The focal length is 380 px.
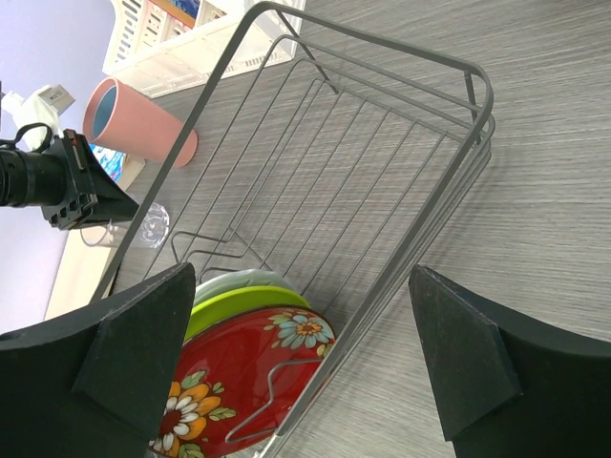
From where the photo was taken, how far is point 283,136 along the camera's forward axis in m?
0.43

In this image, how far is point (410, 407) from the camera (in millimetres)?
288

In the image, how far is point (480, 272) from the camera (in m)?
0.28

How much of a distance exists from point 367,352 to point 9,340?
283 millimetres

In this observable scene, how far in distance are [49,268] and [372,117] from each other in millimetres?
687

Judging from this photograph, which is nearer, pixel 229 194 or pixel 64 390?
pixel 64 390

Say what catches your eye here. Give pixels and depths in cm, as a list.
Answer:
- red plate (229, 382): 28.5 cm

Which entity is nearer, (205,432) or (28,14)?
(205,432)

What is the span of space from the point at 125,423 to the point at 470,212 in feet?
0.89

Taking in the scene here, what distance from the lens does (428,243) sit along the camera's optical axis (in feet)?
1.00

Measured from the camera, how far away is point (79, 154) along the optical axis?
1.340 ft

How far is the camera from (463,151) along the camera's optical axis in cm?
19.5

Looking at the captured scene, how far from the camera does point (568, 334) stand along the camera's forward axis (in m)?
0.08

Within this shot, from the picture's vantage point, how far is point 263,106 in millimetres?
467

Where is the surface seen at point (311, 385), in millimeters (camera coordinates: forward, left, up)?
(215, -3, -91)

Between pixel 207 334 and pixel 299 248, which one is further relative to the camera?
pixel 299 248

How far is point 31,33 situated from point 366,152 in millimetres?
678

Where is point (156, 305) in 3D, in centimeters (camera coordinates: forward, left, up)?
(11.1, 4.5, -2.3)
